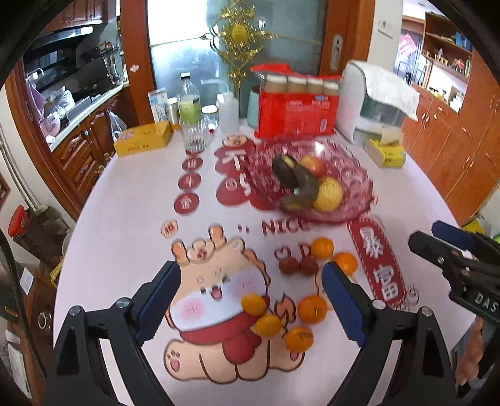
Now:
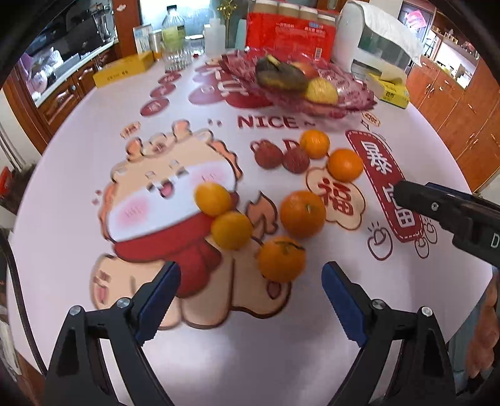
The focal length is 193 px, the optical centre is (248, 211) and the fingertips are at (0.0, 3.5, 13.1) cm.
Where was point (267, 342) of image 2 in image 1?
[290, 385]
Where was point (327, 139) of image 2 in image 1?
[331, 245]
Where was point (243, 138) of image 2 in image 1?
[268, 245]
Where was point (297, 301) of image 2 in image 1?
[308, 361]
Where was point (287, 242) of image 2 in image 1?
[302, 333]
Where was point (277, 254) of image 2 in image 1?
[297, 340]
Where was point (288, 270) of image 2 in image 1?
[303, 347]
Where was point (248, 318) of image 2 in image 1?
[279, 373]
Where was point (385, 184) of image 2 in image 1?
[376, 267]
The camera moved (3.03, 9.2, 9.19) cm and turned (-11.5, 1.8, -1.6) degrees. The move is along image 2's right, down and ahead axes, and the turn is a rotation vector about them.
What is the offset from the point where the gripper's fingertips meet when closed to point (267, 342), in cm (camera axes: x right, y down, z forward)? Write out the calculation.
Match in image 1: (290, 385)
Lens distortion: too large to triangulate
Depth by eye ~ 13.9 cm
Right of the camera ~ 1.6 cm
Down from the camera ~ 11.4 cm
Offset = (right, down, depth) - fingertips = (1.6, 11.4, 13.9) - (0.0, 3.5, 13.1) = (1.6, 7.9, 0.8) cm
Between the fingers? no
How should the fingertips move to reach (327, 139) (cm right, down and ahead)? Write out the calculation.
Match in image 1: (331, 245)
Lens distortion: too large to triangulate
Depth by eye ~ 21.6 cm
Right of the camera ~ 9.8 cm
Down from the camera ~ -9.2 cm
Offset = (right, down, depth) - fingertips = (9.8, -9.2, 21.6) - (0.0, 3.5, 13.1) = (9.8, -12.7, 8.5) cm
Between the fingers? no
